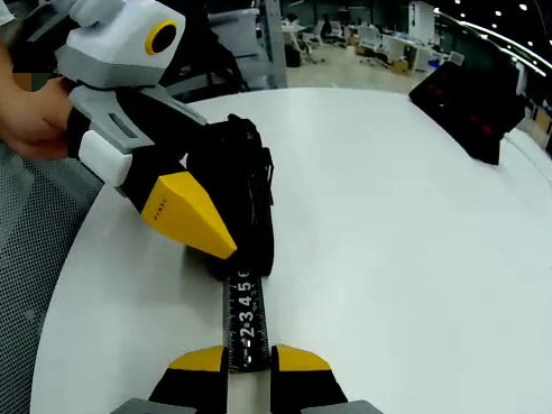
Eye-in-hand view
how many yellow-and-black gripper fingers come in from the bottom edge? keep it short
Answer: Two fingers
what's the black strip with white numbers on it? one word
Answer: Ruler
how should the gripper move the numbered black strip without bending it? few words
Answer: Hold its end, pull straight and slowly
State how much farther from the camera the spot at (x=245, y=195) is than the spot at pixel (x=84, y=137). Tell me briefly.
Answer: Depth difference is 5.2 cm.
